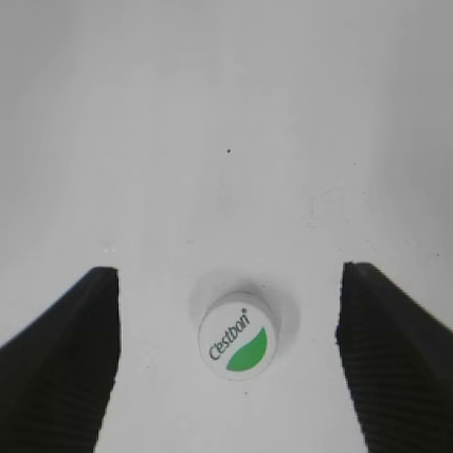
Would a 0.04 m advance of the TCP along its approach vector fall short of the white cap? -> Yes
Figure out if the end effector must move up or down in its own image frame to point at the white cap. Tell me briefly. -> Down.
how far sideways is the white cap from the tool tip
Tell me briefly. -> About 0.003 m right.
